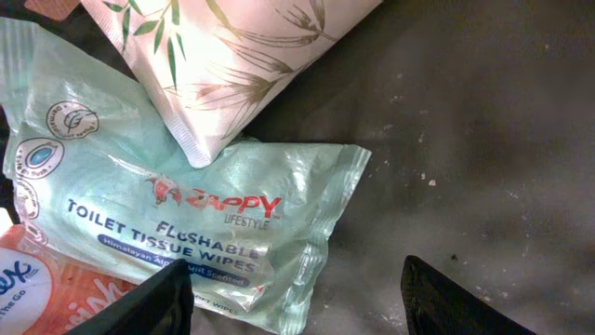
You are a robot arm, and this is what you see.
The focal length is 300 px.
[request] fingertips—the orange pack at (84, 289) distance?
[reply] Roughly 80 millimeters.
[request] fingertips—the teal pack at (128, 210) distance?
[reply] Roughly 61 millimeters.
